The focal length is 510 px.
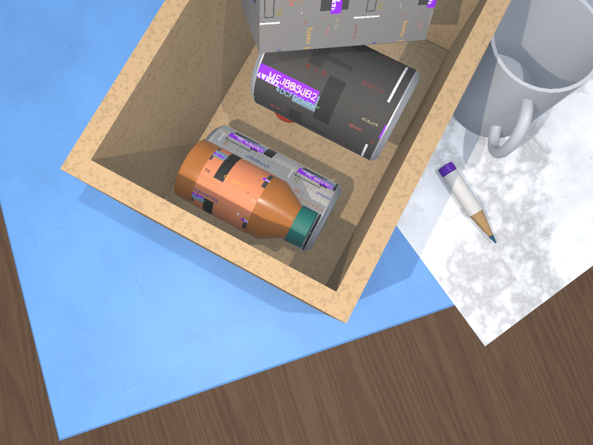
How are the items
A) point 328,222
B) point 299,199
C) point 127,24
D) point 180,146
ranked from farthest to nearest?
point 127,24, point 328,222, point 180,146, point 299,199

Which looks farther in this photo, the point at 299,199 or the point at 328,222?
the point at 328,222

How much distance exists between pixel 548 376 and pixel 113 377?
111.6cm

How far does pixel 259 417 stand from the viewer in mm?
1208

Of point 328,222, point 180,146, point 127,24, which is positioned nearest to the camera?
point 180,146

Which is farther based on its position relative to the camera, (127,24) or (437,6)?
(127,24)

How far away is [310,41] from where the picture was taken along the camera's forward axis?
0.334 meters

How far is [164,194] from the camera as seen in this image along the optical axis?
1.555 feet

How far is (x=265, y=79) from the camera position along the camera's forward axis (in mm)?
366

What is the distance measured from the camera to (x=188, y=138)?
1.511 ft

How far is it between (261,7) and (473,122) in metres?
0.257

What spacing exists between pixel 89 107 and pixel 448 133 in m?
0.354

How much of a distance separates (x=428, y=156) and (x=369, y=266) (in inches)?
3.11

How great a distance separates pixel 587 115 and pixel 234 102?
0.348 metres

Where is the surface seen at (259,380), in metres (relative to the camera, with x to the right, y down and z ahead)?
(-0.090, 0.379, 1.221)

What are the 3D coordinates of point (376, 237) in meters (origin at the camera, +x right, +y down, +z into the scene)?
(0.049, 0.009, 0.310)

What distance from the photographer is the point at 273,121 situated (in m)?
0.495

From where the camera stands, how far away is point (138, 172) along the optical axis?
394 mm

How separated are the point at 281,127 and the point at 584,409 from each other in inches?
45.14

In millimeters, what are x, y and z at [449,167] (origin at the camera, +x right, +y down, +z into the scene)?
(144, -51, 477)

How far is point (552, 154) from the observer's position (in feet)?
1.625

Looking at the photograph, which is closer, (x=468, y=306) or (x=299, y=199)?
(x=299, y=199)

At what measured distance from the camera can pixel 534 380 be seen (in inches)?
48.31
